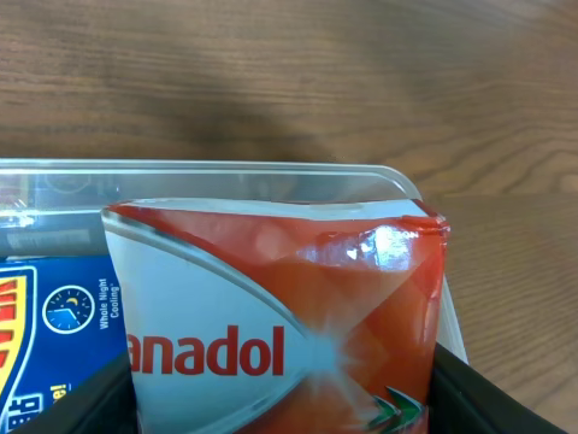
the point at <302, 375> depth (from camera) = 6.8 centimetres
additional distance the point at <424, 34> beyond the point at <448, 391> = 30.4 centimetres
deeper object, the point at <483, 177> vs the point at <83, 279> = the point at <483, 177>
